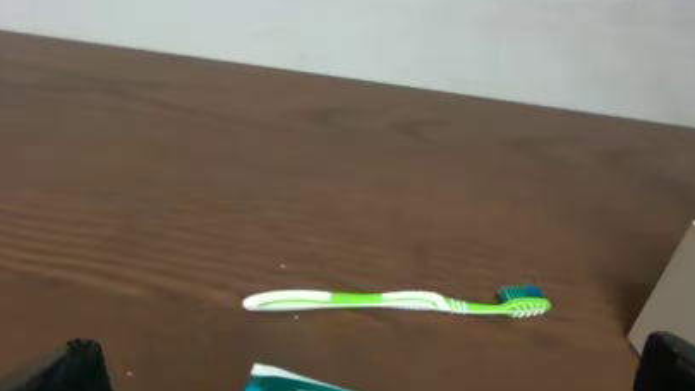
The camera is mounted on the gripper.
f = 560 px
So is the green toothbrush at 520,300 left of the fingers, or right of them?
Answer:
right
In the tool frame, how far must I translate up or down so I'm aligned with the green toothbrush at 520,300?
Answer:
6.2 in down.
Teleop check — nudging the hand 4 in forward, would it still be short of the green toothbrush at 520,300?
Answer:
Yes.
